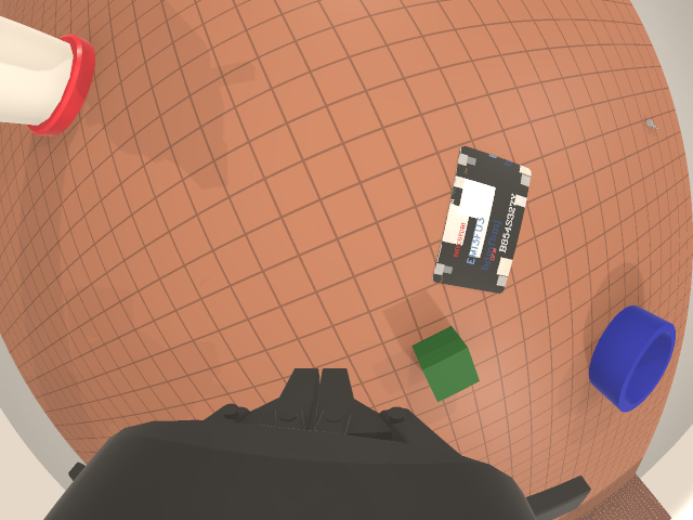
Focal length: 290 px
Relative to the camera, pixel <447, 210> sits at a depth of 16.8 cm.
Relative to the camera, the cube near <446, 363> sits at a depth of 15.8 cm.
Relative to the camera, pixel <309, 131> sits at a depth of 15.7 cm.
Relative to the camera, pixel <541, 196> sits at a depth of 16.5 cm.
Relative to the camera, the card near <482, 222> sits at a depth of 16.9 cm.
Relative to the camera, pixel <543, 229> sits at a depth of 17.0 cm.
